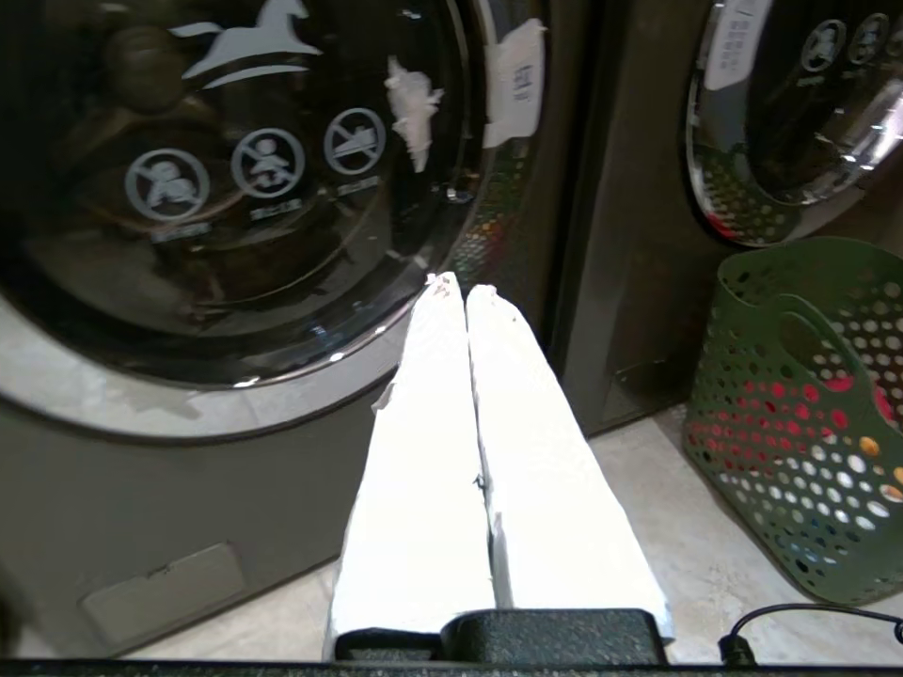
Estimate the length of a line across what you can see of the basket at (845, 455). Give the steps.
Real span ≈ 48.6 cm
Edges: (845, 238), (845, 605)
Apparent span = 605 − 238 = 367 px
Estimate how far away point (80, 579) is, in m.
0.62
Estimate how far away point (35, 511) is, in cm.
54.4
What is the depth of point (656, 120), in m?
0.64
